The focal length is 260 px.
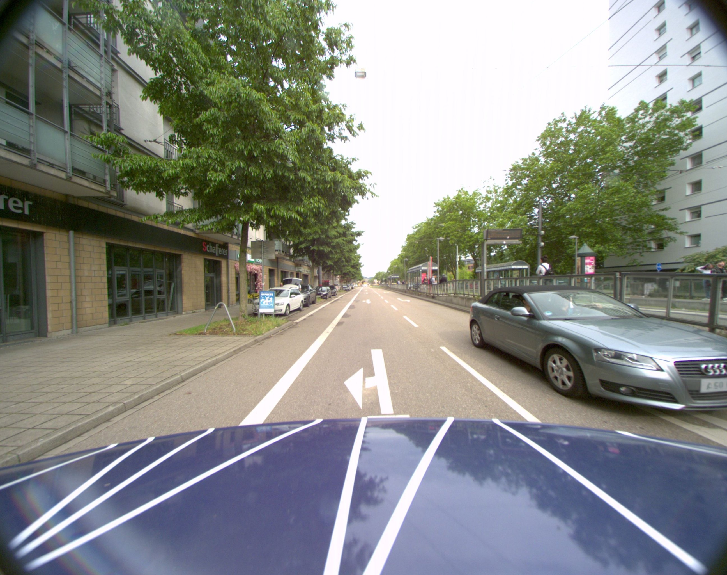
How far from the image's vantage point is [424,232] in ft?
189

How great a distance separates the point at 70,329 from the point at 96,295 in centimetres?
127

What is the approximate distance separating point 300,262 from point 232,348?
26154 millimetres

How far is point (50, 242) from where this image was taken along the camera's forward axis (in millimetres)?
7267

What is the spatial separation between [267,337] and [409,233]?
58237mm

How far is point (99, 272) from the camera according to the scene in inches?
337

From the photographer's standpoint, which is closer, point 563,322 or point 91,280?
point 563,322

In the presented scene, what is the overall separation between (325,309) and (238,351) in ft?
36.8

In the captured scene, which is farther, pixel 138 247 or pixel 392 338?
pixel 138 247

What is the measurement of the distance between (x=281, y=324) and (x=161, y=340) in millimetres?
3858

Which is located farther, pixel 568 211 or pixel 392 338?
pixel 568 211

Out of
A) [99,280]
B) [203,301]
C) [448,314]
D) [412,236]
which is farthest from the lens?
[412,236]

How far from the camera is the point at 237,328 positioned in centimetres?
903

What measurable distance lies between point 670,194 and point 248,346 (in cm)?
4523

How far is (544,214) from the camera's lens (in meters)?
33.5

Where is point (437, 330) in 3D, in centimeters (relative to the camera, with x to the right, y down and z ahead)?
(253, 139, 885)

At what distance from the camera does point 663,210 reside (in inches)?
1085

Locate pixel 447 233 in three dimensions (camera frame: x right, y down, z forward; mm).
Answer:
(14488, -9958, 44880)

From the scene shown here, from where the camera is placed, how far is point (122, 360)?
569cm

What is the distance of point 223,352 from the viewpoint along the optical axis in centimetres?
627

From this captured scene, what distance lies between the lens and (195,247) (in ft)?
43.3

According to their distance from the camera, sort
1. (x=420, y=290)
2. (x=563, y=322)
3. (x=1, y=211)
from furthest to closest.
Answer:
(x=420, y=290)
(x=1, y=211)
(x=563, y=322)

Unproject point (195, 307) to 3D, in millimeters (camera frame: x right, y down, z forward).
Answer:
(-8872, 896, 13402)
